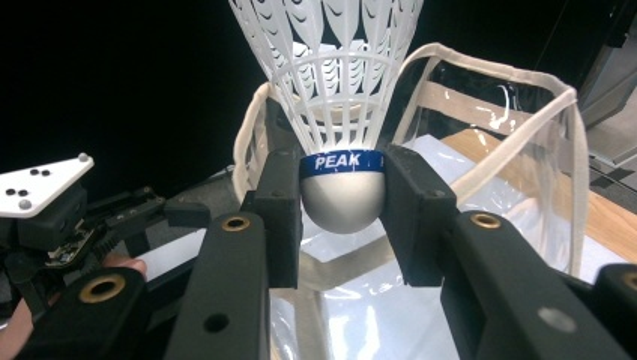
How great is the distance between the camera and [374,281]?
333mm

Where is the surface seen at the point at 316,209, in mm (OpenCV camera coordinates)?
(-1, 9, 101)

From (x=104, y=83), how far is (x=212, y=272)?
0.672 metres

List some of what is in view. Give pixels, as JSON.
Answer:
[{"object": "white plastic shuttlecock", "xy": [338, 105]}]

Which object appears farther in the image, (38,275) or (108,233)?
(108,233)

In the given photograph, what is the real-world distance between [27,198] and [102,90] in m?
0.480

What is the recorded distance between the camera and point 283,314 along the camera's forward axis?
1.028 feet

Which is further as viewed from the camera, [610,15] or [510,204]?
[610,15]

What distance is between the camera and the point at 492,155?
0.152 metres

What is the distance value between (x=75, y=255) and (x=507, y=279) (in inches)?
10.51

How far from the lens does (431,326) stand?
295 millimetres

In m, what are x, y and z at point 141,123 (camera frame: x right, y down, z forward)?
(-0.359, -0.115, 0.664)

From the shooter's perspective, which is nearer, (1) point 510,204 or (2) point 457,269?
(2) point 457,269

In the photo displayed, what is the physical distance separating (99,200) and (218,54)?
48.6cm

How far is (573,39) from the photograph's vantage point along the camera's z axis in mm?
1117

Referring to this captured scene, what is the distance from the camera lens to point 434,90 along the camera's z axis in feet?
1.066

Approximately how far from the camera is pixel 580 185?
0.768ft

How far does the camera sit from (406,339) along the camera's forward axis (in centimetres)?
28.8
